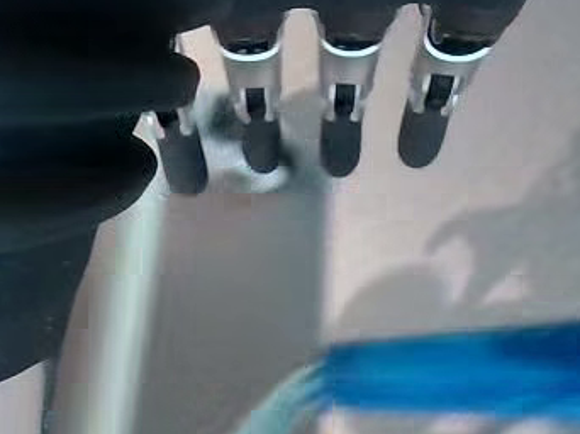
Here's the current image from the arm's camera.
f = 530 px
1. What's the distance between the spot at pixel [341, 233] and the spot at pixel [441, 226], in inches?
3.6 in
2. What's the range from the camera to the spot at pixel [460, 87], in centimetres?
17.3 cm
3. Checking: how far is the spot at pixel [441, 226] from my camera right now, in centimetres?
44.3 cm
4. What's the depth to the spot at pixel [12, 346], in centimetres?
8.2 cm
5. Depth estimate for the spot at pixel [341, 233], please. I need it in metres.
0.494 m
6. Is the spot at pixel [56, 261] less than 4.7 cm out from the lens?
no
